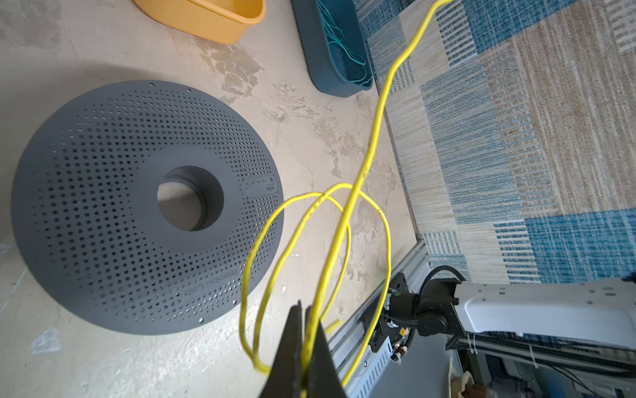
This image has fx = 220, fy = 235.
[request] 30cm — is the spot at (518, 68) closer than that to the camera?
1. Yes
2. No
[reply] 2.
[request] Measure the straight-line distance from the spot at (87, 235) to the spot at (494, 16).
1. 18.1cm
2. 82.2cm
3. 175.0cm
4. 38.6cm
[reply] 2.
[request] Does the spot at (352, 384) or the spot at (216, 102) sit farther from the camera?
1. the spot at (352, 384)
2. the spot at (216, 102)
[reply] 1.
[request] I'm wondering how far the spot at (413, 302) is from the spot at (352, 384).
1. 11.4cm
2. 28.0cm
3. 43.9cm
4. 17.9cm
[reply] 4.
